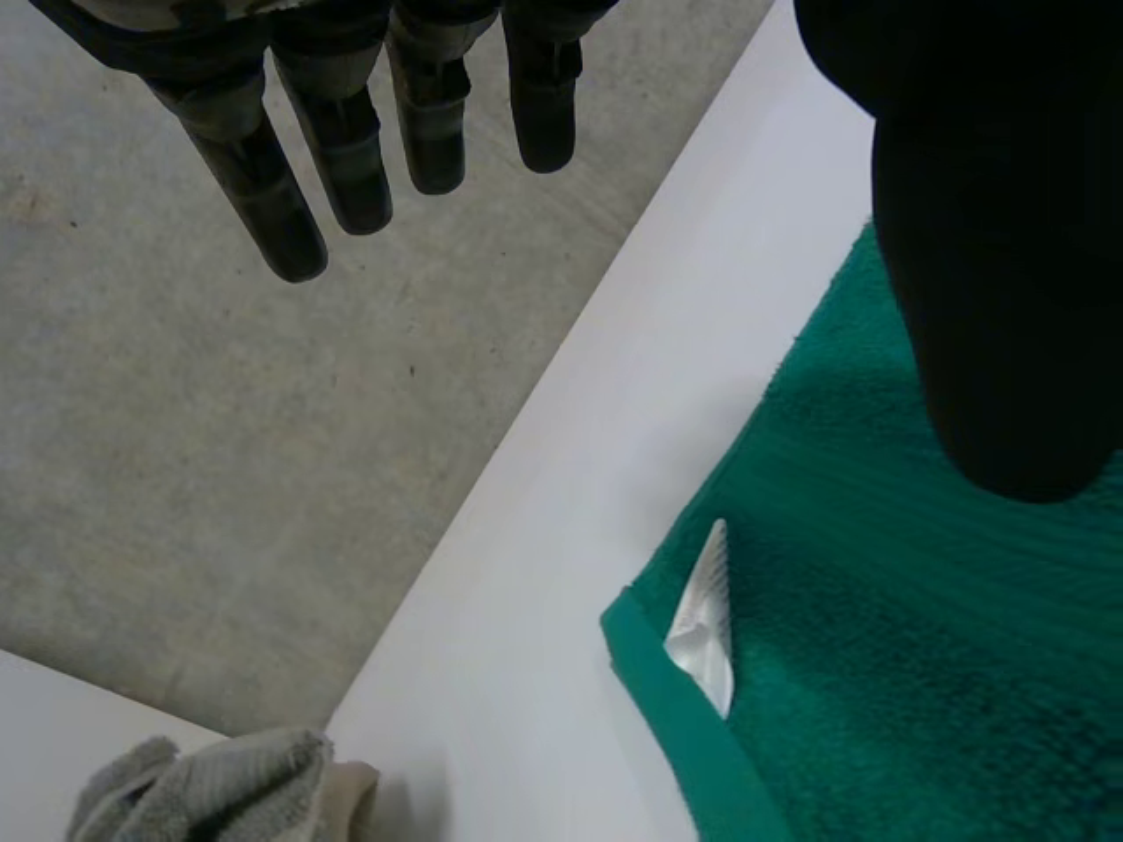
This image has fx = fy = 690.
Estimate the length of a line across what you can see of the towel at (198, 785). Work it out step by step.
Real span ≈ 14.1 cm
Edge pixels: (86, 785), (374, 785)
Apparent span = 374 - 86 = 288 px
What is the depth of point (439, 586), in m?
0.541
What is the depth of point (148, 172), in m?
0.527
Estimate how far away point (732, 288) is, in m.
0.351
